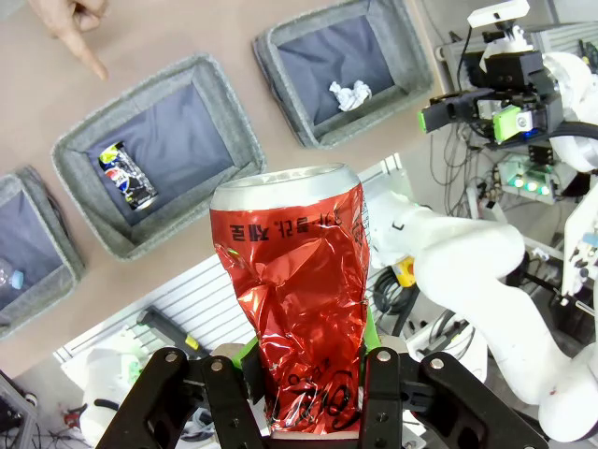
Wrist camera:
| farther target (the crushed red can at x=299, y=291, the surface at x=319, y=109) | The surface at x=319, y=109 |
